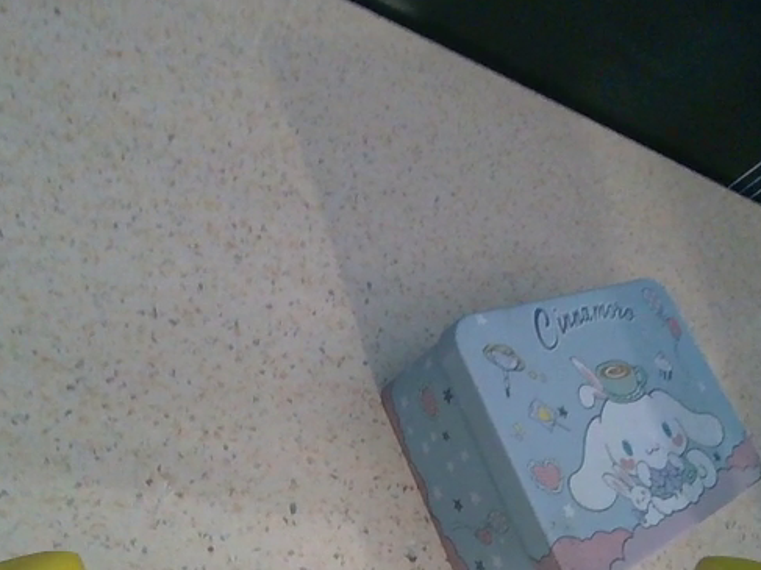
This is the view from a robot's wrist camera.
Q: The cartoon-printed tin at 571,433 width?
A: 5.0 inches.
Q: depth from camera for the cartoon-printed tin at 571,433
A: 10.8 inches.
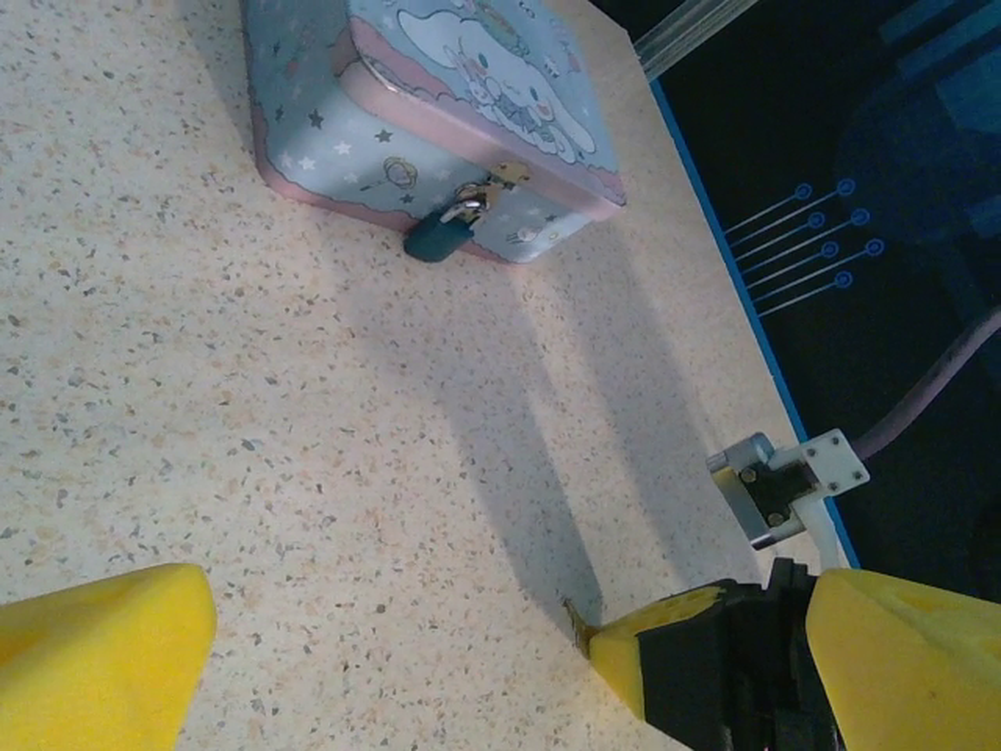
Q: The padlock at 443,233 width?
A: 0.8 inches.
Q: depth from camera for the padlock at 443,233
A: 11.3 inches.
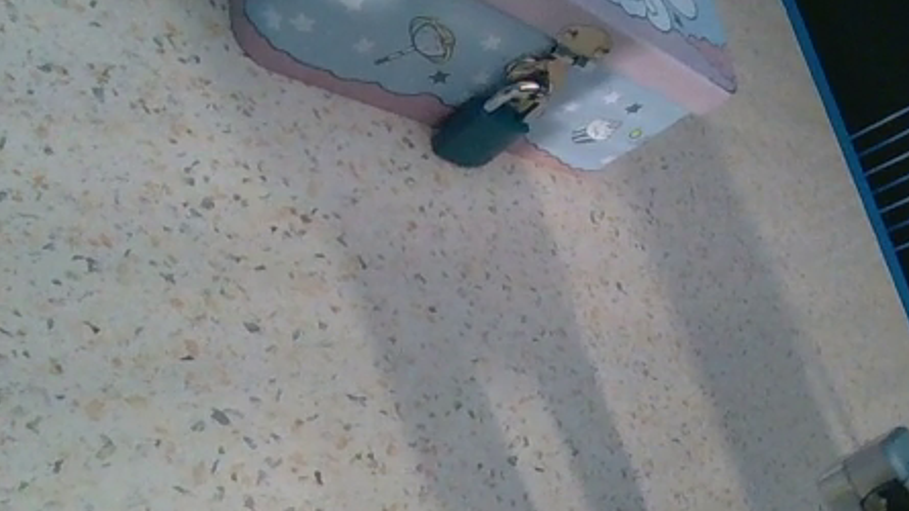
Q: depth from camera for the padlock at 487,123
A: 10.6 inches.
